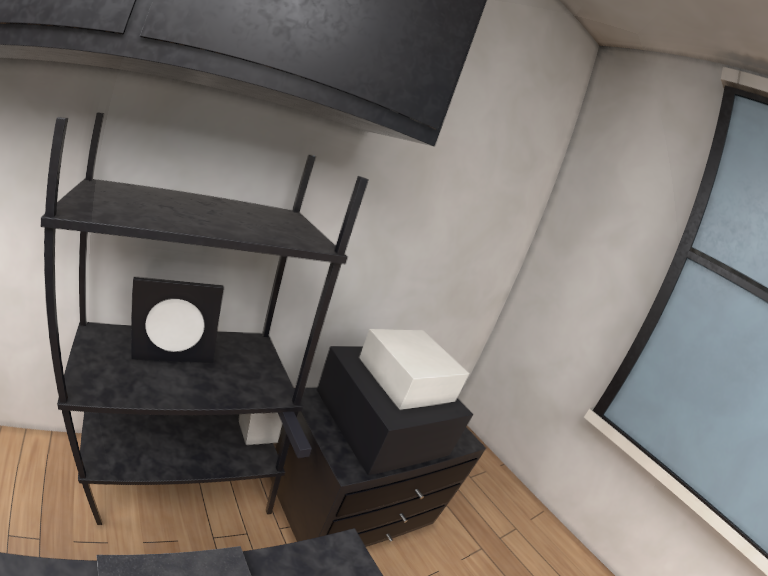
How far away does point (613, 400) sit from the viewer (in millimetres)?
1634

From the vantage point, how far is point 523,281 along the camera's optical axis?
2.308 meters

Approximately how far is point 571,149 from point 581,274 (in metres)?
0.793

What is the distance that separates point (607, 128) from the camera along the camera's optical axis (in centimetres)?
182.8

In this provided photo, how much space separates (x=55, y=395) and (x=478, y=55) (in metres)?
2.492

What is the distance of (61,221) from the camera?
60.1 centimetres

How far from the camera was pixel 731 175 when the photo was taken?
1.170 metres

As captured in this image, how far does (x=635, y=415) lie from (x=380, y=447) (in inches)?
53.13

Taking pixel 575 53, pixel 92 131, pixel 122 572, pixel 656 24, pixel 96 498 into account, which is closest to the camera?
pixel 122 572

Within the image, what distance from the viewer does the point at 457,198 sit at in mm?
1815

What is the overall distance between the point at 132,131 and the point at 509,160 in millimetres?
1767

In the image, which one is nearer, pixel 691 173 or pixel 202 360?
pixel 202 360

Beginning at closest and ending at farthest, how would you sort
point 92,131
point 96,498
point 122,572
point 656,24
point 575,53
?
point 122,572 → point 92,131 → point 96,498 → point 656,24 → point 575,53

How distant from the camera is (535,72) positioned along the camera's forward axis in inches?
66.34

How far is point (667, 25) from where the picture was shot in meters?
1.197

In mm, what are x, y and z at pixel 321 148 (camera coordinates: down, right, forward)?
(-539, -241, 1371)

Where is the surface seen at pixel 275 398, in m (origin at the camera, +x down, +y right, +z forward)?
(0.369, -0.362, 1.183)

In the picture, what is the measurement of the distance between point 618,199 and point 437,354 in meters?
1.411

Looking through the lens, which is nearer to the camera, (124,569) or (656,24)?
(124,569)

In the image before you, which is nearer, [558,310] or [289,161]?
[289,161]

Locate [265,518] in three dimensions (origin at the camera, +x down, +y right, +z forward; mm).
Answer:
(1015, -522, 1384)

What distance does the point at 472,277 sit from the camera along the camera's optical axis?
2.133 meters

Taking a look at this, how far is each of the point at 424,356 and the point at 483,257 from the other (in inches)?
39.47
